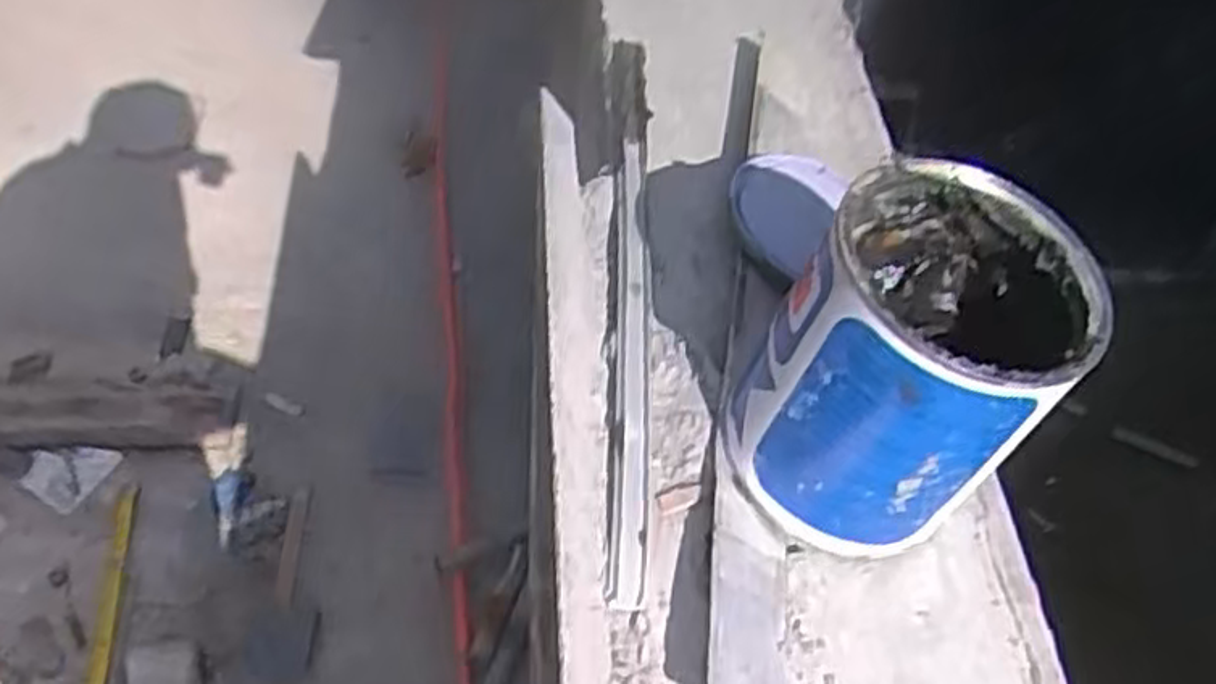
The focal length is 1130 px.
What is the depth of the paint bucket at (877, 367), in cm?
43.1
